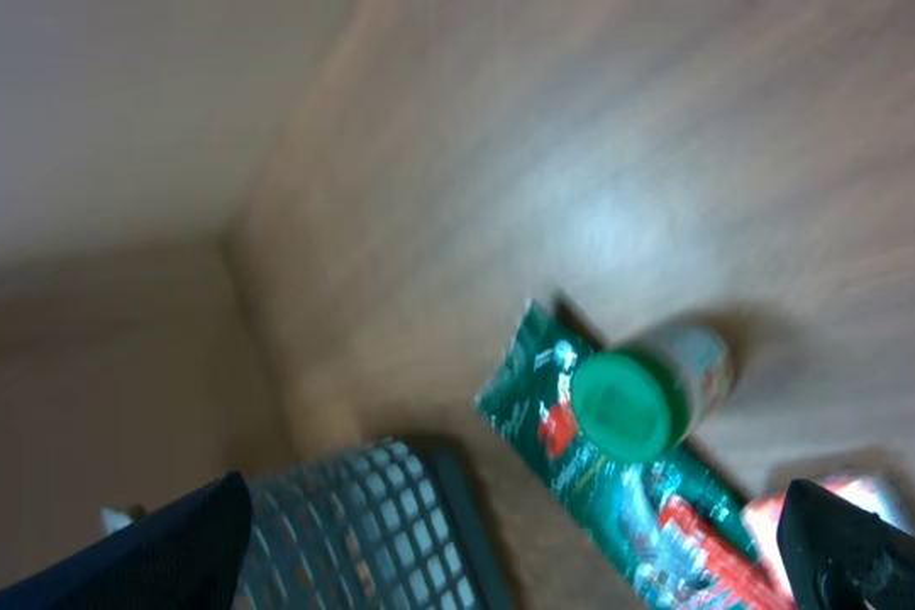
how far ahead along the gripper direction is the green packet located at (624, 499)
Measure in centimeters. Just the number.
23.7
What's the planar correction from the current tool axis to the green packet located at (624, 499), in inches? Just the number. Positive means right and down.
(+3.1, +9.0)
